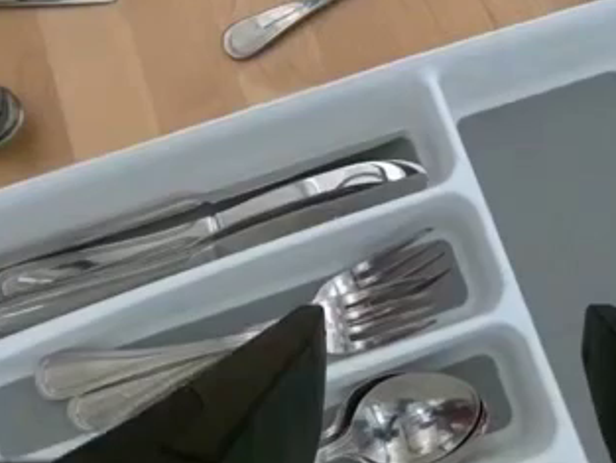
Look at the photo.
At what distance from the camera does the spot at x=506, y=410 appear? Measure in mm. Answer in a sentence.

The spot at x=506, y=410 is at a depth of 285 mm.

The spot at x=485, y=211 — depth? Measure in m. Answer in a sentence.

The spot at x=485, y=211 appears at a camera distance of 0.27 m.

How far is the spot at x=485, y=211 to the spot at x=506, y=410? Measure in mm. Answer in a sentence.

Taking depth into account, the spot at x=485, y=211 and the spot at x=506, y=410 are 93 mm apart.

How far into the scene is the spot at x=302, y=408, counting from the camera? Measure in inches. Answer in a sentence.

The camera is separated from the spot at x=302, y=408 by 3 in.

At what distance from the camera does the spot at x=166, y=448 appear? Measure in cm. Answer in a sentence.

The distance between the lens and the spot at x=166, y=448 is 6 cm.

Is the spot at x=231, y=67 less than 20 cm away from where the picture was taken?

no

